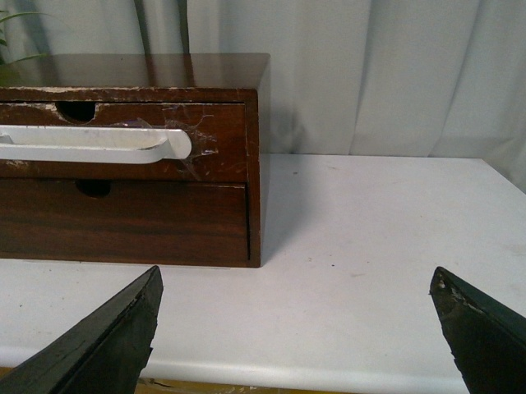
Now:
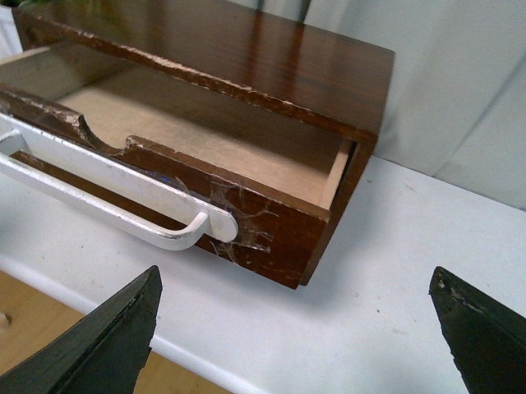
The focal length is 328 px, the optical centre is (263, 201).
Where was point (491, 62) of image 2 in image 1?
[348, 42]
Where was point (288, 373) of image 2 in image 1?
[263, 342]
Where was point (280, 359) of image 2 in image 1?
[252, 334]
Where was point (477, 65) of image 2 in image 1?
[339, 47]
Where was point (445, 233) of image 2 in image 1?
[373, 191]
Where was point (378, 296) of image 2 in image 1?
[330, 254]
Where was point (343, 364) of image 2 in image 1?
[313, 317]
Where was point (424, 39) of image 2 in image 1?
[291, 40]
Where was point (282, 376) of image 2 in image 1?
[258, 347]
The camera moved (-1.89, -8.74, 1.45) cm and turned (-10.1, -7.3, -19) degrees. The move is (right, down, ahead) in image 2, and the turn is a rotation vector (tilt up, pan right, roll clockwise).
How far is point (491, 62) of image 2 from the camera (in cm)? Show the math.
Match in image 1: (348, 42)
Lens distortion: small
Without the rotation = (348, 42) rotated by (10.1, 7.3, 19) degrees = (472, 4)
Disparity in y = 4 - 62 = -58 px
Pixels from centre = 4 - 201 = -197 px
Depth = (focal length * move down - pixels from centre * move ahead) / disparity = (328 * (-8.74) - (-197) * 1.45) / (-58) = (-2866.72 - (-285.65)) / (-58) = -2581.07 / (-58) = 44.5 cm
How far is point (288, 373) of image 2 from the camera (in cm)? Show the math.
Match in image 1: (263, 342)
Lens distortion: small
Without the rotation = (263, 342) rotated by (10.1, 7.3, 19) degrees = (269, 278)
Disparity in y = 278 - 373 = -95 px
Pixels from centre = 278 - 201 = 77 px
Depth = (focal length * move down - pixels from centre * move ahead) / disparity = (328 * (-8.74) - 77 * 1.45) / (-95) = (-2866.72 - 111.65) / (-95) = -2978.37 / (-95) = 31.4 cm
